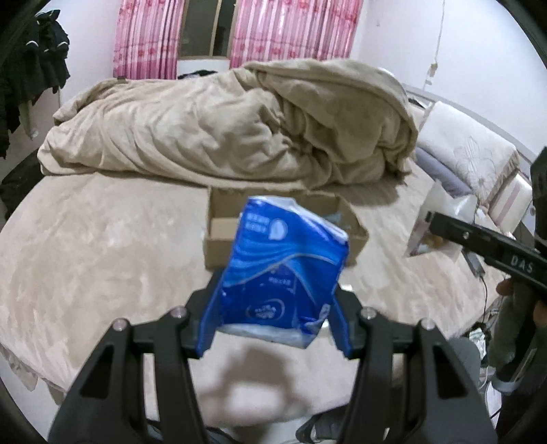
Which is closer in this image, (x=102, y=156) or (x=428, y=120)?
(x=102, y=156)

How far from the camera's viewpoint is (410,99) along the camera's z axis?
1333 millimetres

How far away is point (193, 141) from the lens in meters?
0.41

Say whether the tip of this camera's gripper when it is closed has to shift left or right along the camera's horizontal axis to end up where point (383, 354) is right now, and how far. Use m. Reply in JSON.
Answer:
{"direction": "right", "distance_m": 0.036}

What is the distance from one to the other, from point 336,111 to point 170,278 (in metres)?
0.42

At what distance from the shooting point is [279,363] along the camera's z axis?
0.699 feet

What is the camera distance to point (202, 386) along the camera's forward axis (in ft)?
0.57

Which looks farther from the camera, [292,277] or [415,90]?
[415,90]

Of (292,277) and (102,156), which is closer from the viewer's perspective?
(292,277)

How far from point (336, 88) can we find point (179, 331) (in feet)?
1.44

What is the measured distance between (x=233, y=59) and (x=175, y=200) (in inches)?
97.19

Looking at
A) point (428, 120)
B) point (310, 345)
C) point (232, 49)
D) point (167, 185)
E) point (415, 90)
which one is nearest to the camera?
point (310, 345)

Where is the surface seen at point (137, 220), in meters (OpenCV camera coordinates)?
(-0.252, -0.003, 0.336)

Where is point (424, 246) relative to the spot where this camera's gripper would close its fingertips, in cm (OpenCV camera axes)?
(13.2, -1.3, 1.7)

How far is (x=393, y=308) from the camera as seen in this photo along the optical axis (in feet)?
0.94

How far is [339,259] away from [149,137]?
0.49 metres

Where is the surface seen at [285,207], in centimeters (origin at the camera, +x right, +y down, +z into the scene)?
(0.6, -0.6, 8.9)

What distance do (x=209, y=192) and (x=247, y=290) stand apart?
26.0 cm

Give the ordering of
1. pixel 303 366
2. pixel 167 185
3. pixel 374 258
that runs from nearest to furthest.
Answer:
pixel 303 366 → pixel 374 258 → pixel 167 185

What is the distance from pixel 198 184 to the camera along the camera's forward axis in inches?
17.81

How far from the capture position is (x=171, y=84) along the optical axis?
22.54 inches

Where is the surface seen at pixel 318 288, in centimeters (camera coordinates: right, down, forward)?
(2.0, 2.9, 8.7)

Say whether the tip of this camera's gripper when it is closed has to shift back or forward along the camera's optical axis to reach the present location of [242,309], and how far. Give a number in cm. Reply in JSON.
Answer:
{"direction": "back", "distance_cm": 4.2}

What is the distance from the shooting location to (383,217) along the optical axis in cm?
49.8

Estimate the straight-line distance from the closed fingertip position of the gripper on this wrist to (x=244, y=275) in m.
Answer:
0.05

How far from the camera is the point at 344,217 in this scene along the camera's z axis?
0.39m

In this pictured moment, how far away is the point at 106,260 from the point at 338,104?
50.5 centimetres
